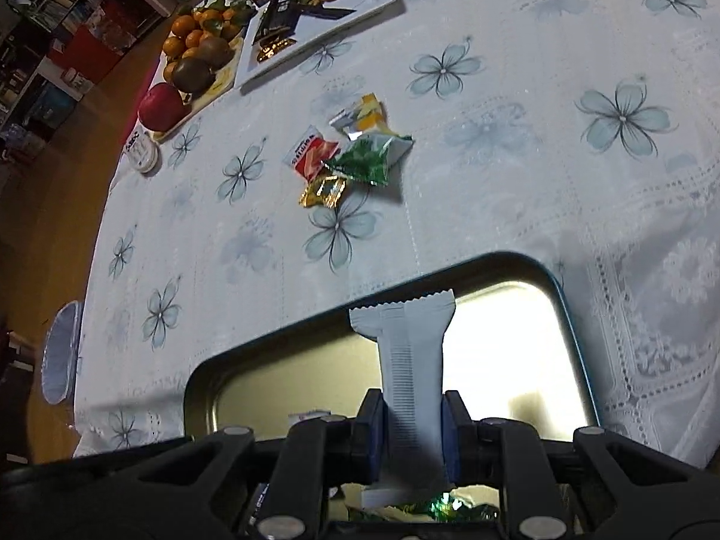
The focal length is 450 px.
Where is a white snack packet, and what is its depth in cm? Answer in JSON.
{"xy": [411, 359], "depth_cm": 13.8}
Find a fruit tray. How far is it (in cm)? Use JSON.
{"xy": [195, 55], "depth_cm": 58.3}
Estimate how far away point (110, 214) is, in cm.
60.5
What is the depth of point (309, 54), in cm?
49.9
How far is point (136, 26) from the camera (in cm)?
200.7
